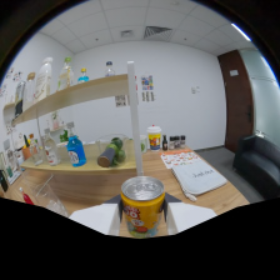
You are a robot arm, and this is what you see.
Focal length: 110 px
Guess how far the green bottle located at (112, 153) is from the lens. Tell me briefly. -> The green bottle located at (112, 153) sits about 6.7 inches away.
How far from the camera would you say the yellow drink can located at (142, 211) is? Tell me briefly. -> 3.6 inches.
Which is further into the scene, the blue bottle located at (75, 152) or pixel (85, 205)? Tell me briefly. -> That's pixel (85, 205).
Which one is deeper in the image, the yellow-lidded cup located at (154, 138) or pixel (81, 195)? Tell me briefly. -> The more distant is the yellow-lidded cup located at (154, 138).
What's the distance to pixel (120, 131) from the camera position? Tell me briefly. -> That's 80.1 inches.
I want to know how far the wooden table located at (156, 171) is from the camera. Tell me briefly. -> 18.0 inches, roughly.
